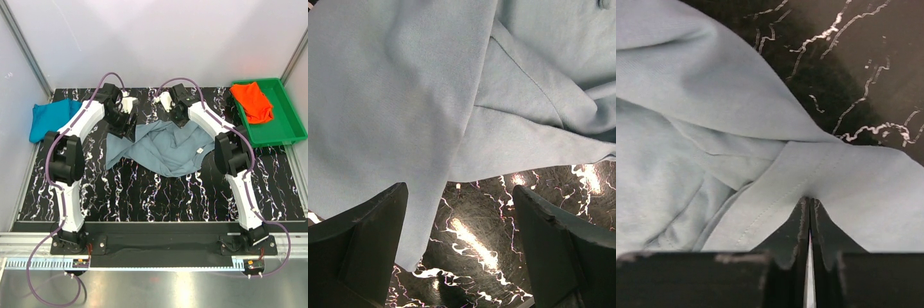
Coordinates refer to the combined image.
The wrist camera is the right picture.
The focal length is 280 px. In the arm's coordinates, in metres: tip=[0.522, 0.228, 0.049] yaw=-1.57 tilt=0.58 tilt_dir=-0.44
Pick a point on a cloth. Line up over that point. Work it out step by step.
Cloth: at (880, 200)
Spot straight below the gripper: (795, 180)
Offset right in the picture ≈ 0.045 m
Offset up in the picture ≈ -0.005 m
Picture right, in the arm's axes = (cos(yaw), sin(yaw)) = (cos(-1.57), sin(-1.57)) = (0.001, -1.000)
Picture up, in the arm's axes = (-sin(yaw), cos(yaw)) = (1.000, 0.001)
Move = offset right * picture right + offset up * picture up = 0.045 * (0.001, -1.000) + (-0.005) * (1.000, 0.001) = (-0.005, -0.045) m
New position = tip + move = (0.522, 0.228) + (-0.005, -0.045) = (0.517, 0.183) m
Length of the move = sqrt((-0.005)^2 + (-0.045)^2) = 0.045 m
Lined up already (within 0.02 m)? 0.045 >= 0.02, so no
